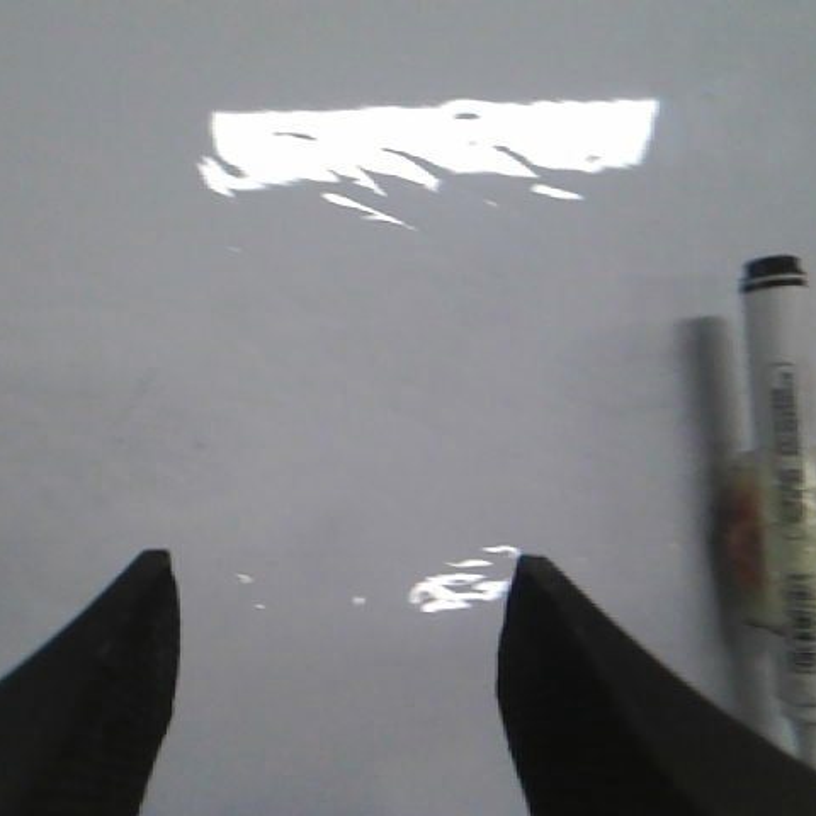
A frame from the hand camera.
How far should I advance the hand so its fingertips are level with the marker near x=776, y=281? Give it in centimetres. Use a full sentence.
To be level with the marker near x=776, y=281, the gripper must still advance 11.2 cm.

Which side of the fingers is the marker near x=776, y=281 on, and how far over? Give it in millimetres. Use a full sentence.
The lateral move that lines the hand up with the marker near x=776, y=281 is 111 mm right.

